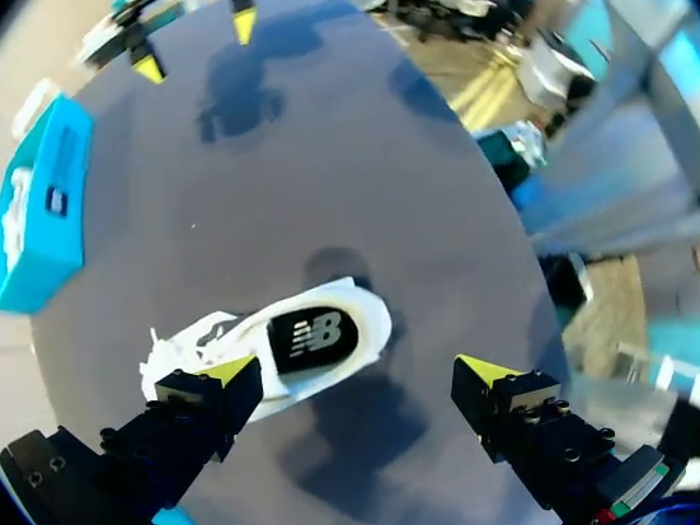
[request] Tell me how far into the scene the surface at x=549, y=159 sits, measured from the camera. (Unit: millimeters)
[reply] Somewhere near 520 millimeters.
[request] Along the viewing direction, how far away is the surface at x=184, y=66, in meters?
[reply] The surface at x=184, y=66 sits about 0.348 meters away.
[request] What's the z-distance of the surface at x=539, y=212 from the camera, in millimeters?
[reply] The surface at x=539, y=212 sits about 575 millimeters away.
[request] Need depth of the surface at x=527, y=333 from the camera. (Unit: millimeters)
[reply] Close to 287 millimeters.
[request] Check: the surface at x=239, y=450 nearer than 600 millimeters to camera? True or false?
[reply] True.
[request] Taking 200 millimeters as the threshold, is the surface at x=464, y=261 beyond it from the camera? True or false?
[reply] True.
